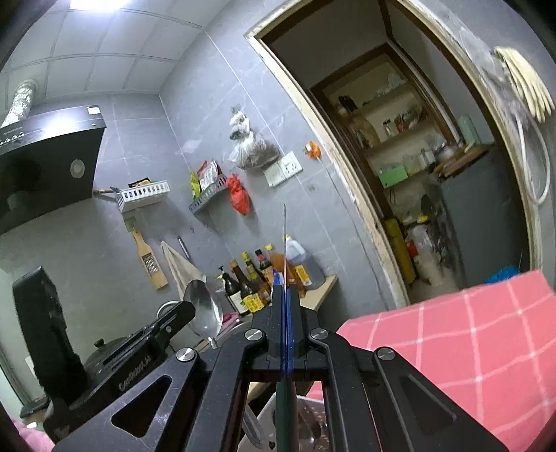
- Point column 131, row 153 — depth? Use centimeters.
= 93.8
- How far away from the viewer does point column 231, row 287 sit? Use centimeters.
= 98.3
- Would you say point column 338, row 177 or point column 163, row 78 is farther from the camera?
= point column 163, row 78
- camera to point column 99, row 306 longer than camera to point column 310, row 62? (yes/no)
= no
